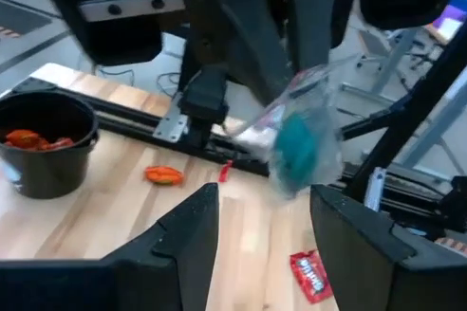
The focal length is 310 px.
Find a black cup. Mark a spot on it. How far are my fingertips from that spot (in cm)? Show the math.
Where the fingertips would meet: pixel (266, 196), depth: about 11.0 cm
Black cup: pixel (44, 173), depth: about 42.7 cm
Forward = object depth - fingertip depth = 42.7 - 11.0 = 31.7 cm
Right of the fingertips: about -28.2 cm
Down from the fingertips: about 2.3 cm
Total distance = sqrt(forward^2 + right^2 + down^2) = sqrt(31.7^2 + (-28.2)^2 + 2.3^2) = 42.5 cm
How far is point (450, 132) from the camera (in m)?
3.232
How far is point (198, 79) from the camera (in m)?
0.551
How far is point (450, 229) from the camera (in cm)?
68.8
